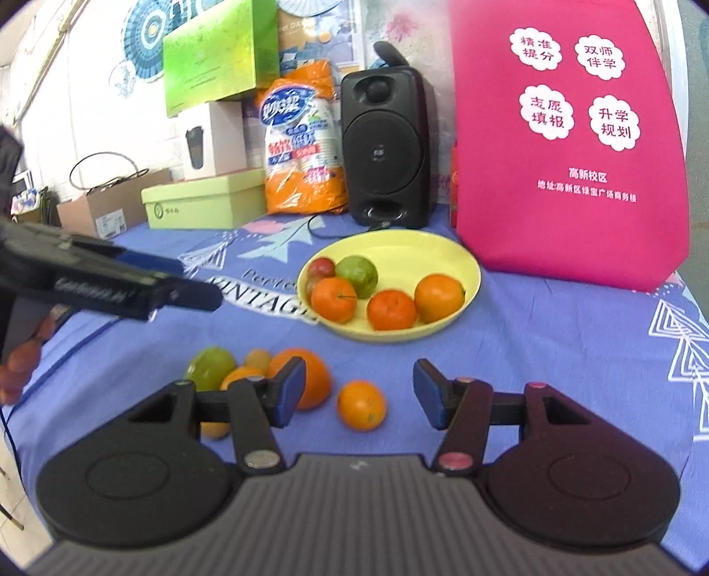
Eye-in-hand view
Question: Let me know whether the loose orange at (361, 406) exceeds 1.5 centimetres in width.
A. No
B. Yes
Answer: B

Question: How far from the camera would you say the green fruit at (358, 276) is?
A. 62.2 centimetres
B. 124.2 centimetres
C. 31.1 centimetres
D. 15.6 centimetres
Answer: C

Question: Work out how far the loose orange at (361, 406) is from the green fruit at (358, 276).
A. 7.9 centimetres
B. 14.6 centimetres
Answer: B

Question: What's the range from the camera to the yellow plate at (461, 262)?
A. 34.9 centimetres
B. 18.3 centimetres
Answer: A

